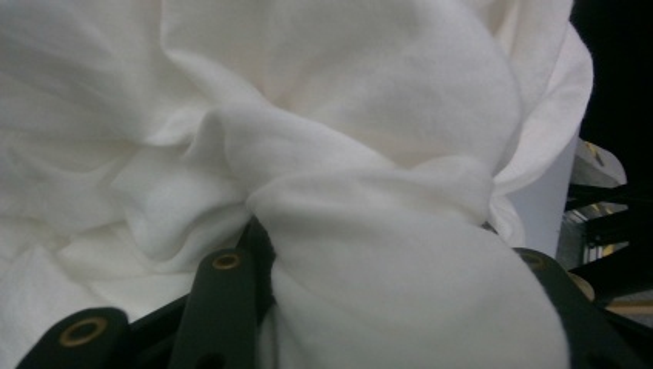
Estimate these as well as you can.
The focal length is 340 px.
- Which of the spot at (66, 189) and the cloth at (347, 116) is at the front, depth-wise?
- the cloth at (347, 116)
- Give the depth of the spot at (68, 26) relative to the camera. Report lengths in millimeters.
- 86 millimeters
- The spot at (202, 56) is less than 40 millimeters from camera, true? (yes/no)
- no
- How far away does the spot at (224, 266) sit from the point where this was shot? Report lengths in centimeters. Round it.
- 8 centimeters
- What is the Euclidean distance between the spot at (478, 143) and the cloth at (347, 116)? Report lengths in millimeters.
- 33 millimeters
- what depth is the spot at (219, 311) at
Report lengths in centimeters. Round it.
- 6 centimeters
